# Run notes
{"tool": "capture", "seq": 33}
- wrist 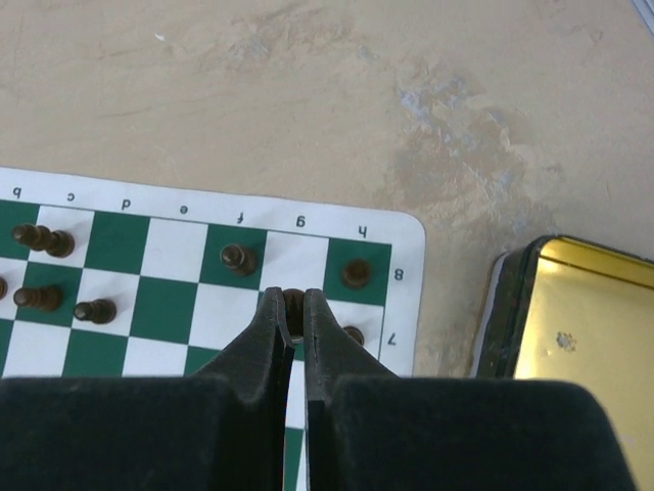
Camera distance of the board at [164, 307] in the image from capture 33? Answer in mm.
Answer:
260 mm.
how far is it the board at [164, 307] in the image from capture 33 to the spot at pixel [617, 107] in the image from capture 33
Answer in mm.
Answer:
301 mm.
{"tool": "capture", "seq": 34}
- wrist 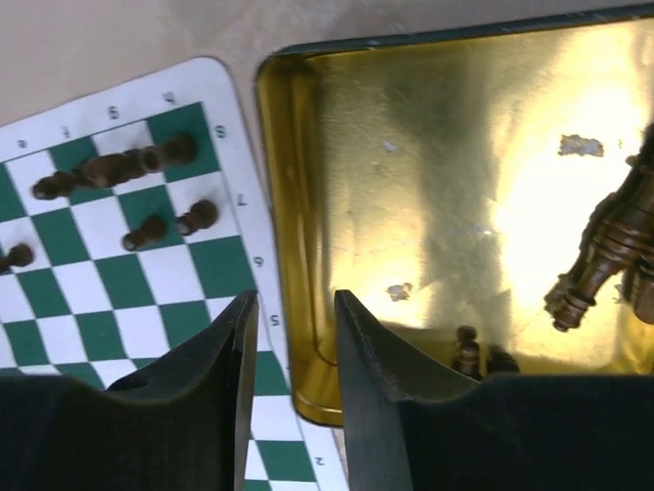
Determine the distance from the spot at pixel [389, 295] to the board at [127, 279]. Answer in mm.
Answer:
168 mm.
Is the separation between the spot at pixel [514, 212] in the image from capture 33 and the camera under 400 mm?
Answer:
Yes.
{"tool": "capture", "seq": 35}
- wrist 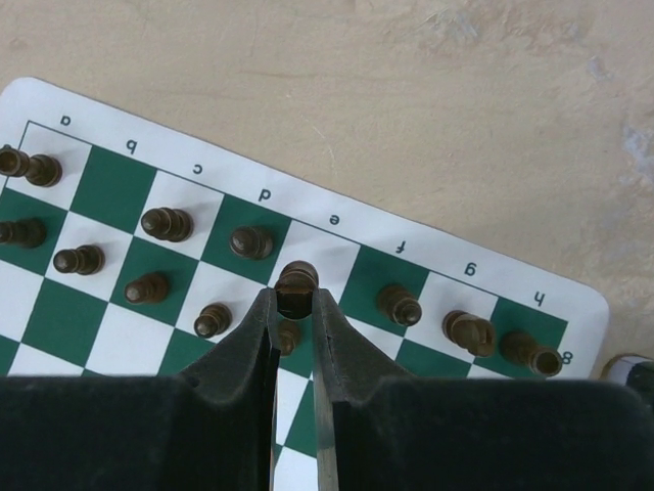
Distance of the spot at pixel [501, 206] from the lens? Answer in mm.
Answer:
230 mm.
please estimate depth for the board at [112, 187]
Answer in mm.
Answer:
223 mm.
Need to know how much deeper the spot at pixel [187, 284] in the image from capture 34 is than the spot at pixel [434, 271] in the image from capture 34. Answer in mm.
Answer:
39 mm.
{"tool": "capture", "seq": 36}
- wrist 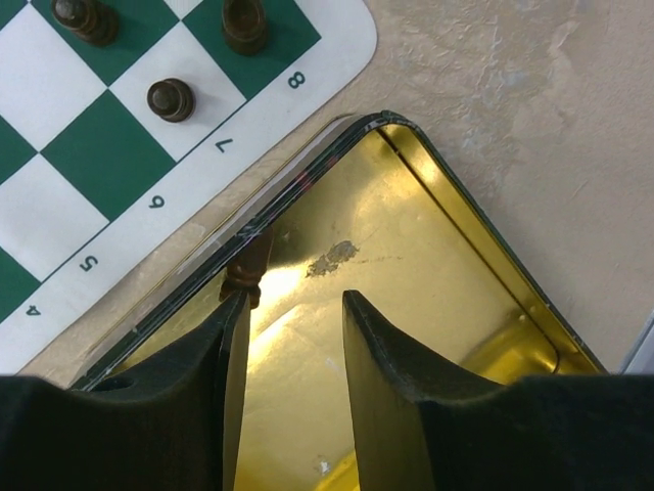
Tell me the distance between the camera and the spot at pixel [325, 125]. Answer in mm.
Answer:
180 mm.
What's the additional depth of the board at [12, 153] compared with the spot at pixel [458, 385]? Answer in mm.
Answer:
90 mm.
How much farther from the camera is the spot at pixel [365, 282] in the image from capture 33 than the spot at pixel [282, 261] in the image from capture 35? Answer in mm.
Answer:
34 mm.
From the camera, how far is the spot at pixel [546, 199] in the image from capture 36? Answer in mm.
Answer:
206 mm.
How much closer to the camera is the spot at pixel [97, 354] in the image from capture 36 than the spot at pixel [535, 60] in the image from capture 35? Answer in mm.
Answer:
42 mm.
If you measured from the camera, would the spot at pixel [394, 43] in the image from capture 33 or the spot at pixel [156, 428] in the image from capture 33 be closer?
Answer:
The spot at pixel [156, 428] in the image from capture 33.
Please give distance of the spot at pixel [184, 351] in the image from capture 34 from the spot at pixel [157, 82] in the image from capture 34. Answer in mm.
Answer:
185 mm.
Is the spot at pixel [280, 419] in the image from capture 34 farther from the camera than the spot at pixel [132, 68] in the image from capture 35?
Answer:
Yes.
